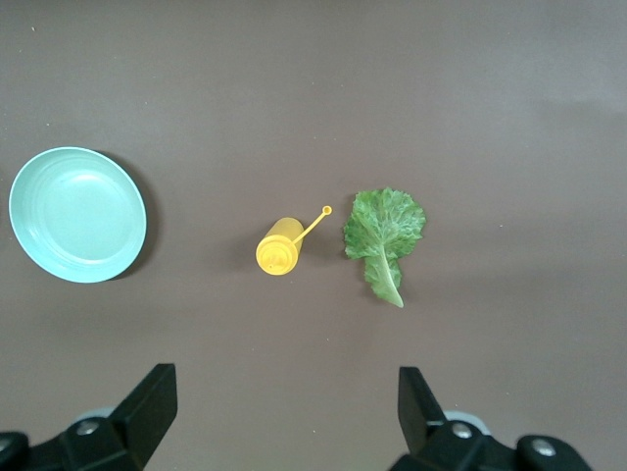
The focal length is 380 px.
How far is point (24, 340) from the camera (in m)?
0.612
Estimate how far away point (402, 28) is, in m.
0.510
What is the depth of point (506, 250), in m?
0.568
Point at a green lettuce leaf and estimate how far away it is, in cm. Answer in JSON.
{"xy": [386, 221], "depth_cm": 54.6}
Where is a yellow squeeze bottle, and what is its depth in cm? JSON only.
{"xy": [279, 247], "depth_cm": 41.9}
